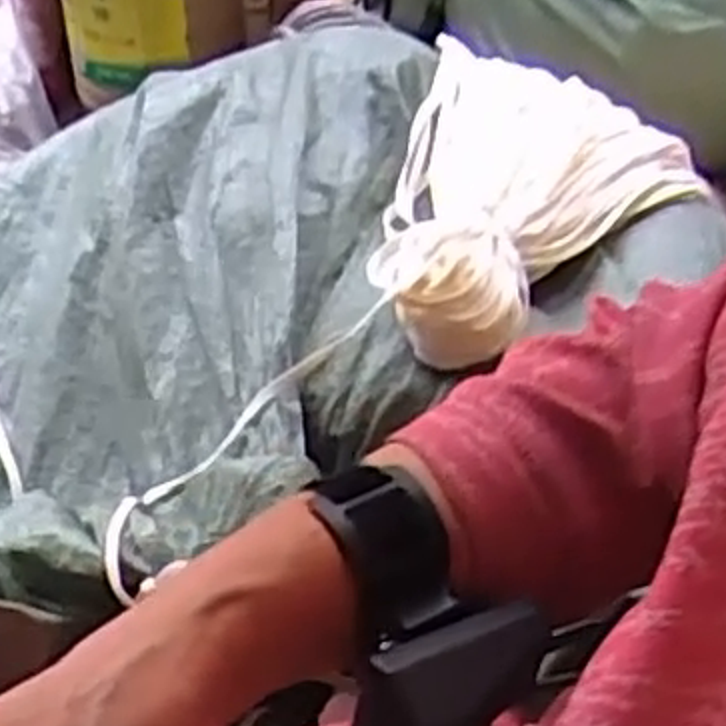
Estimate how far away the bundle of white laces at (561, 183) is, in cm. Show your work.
Opposite edges: (546, 70), (449, 372)
Physical span ≈ 23.0 cm
Span in pixels = √((546 − 449)² + (372 − 70)²) = 317 px
Focal length ≈ 1240 px
Depth = focal length × physical span ÷ span in pixels = 1240 × 23.0 ÷ 317 = 90.0 cm
